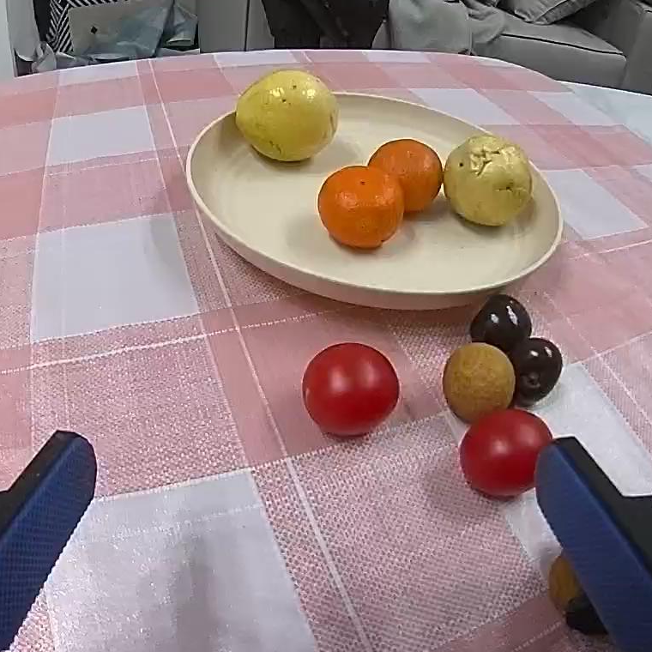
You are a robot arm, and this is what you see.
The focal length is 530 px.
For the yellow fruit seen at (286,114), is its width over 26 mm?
yep
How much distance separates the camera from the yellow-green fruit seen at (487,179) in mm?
242 mm
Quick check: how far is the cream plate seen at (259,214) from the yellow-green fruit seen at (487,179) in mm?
114 mm
